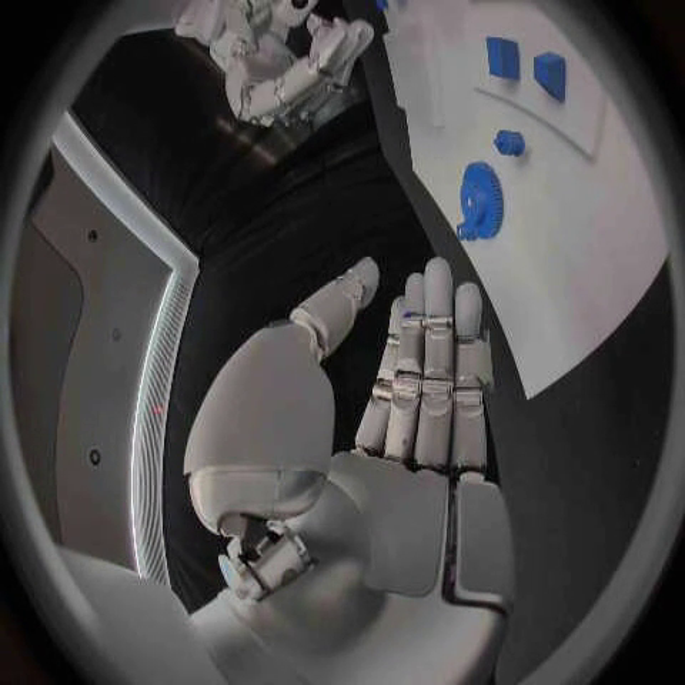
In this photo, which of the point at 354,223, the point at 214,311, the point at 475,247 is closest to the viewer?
the point at 475,247

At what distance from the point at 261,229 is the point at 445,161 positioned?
51.97 inches

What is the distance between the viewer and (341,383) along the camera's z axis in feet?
2.17

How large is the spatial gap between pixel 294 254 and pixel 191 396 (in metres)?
1.01

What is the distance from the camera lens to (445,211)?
0.25m

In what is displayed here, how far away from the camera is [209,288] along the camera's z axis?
1303mm

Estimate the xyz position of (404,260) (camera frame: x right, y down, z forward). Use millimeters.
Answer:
(247, -265, 723)

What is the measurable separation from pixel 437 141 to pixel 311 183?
3.924 feet

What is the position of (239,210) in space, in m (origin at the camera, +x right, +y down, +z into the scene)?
(-0.821, -0.844, 1.271)

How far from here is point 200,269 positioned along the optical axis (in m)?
1.50

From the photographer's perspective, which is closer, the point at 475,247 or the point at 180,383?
the point at 475,247

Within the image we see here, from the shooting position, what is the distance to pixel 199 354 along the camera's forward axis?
1.12m

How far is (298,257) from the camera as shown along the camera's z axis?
95.8 centimetres

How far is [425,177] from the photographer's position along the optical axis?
0.28 meters

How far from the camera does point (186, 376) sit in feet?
3.74

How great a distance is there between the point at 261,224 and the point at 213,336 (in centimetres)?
71.0

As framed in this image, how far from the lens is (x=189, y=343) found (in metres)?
1.23

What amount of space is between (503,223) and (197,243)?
6.849 feet

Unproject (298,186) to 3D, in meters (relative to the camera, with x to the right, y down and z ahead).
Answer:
(-0.304, -0.876, 1.161)

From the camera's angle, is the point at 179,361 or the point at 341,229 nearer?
the point at 341,229

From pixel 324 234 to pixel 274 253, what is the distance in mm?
333

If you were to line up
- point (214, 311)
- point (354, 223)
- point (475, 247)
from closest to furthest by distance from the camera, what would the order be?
1. point (475, 247)
2. point (354, 223)
3. point (214, 311)

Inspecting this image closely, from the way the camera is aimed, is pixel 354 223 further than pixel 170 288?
No
